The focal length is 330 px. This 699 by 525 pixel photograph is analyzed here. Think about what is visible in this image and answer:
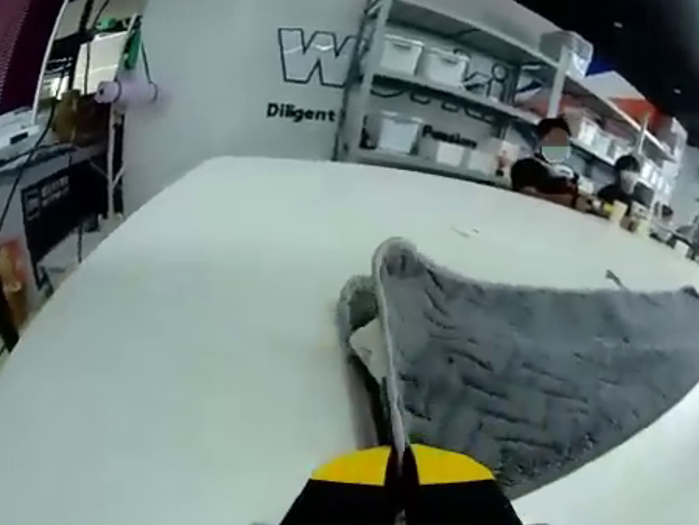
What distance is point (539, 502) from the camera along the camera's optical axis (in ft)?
0.306

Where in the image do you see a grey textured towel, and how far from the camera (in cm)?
(550, 359), 18.4 cm

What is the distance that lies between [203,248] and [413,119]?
2.173 meters

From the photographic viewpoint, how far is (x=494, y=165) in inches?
90.35

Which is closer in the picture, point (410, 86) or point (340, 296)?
point (340, 296)

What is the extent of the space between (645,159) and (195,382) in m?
4.431

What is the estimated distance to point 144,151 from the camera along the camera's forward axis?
6.739ft

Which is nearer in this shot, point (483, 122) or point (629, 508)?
point (629, 508)

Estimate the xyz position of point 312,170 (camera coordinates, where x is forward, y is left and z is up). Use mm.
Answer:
(773, 93, 221)

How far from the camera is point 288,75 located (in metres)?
2.227

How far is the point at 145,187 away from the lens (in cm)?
218.8

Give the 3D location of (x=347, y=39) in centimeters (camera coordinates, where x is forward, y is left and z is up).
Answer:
(219.0, 8.3, 177.0)

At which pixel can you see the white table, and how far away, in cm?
(175, 351), 16.5 cm

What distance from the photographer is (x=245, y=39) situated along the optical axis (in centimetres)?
197.7

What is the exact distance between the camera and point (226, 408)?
136 mm

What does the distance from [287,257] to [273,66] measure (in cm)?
245.5

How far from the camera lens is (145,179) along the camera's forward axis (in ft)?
7.078

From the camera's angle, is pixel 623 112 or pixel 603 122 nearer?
pixel 623 112

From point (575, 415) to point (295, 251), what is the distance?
26.5 centimetres
